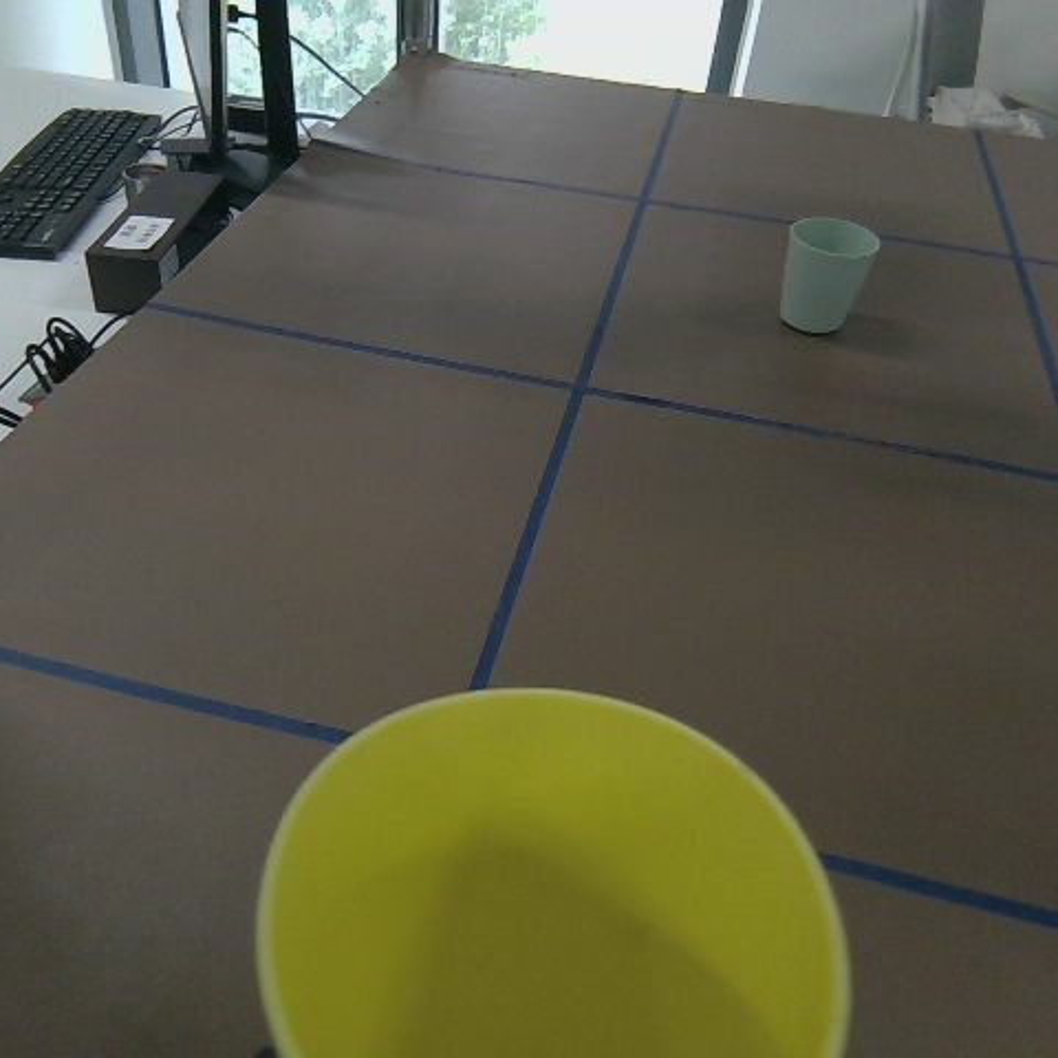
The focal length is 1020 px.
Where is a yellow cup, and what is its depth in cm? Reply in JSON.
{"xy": [514, 871], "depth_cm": 16.9}
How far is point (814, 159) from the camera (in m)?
1.262
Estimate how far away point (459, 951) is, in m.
0.170
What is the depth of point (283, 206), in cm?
108.5
